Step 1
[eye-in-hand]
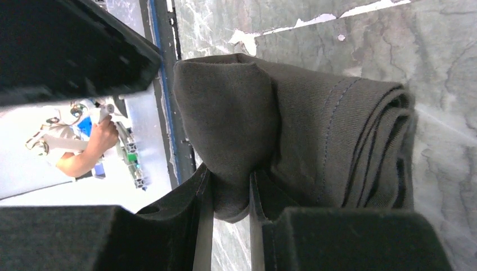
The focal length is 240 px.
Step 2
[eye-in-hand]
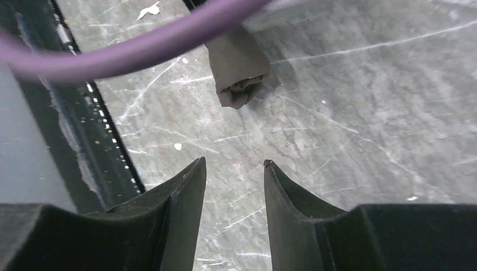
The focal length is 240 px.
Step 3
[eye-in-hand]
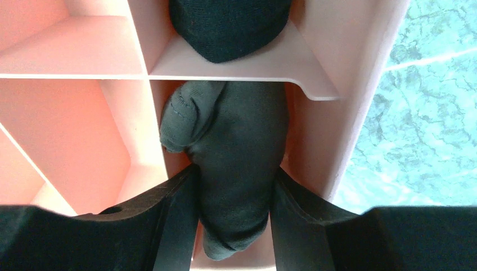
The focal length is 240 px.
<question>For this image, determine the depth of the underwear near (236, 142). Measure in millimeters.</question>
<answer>102 millimetres</answer>
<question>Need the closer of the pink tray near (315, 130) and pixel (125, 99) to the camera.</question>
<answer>the pink tray near (315, 130)</answer>
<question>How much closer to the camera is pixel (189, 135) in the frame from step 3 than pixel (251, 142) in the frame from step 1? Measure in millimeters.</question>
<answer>22 millimetres</answer>
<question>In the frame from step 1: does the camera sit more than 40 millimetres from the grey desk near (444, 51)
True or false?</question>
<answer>true</answer>
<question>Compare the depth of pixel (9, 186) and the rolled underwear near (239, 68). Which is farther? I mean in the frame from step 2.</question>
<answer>pixel (9, 186)</answer>
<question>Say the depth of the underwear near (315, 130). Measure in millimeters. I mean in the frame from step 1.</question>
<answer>101 millimetres</answer>
